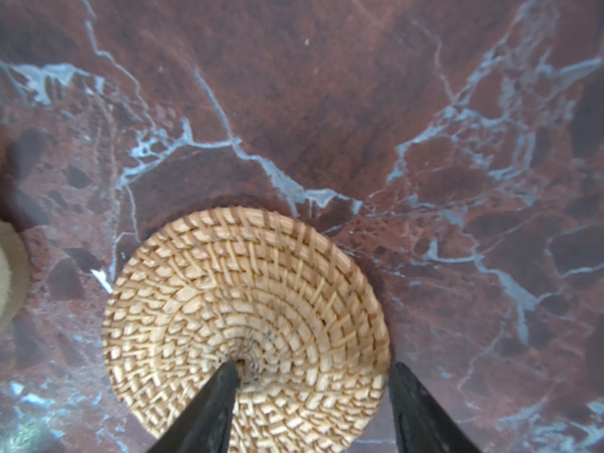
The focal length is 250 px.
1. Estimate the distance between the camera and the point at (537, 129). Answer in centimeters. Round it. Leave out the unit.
8
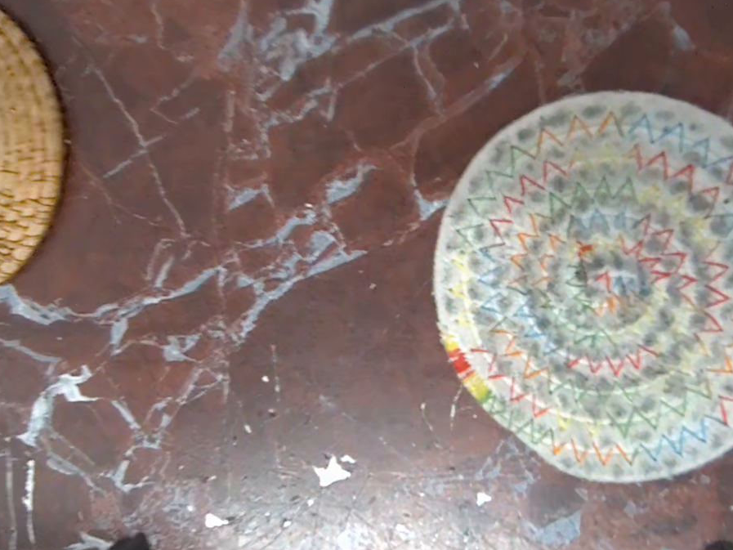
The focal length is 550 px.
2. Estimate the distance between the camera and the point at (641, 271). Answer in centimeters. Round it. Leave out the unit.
15
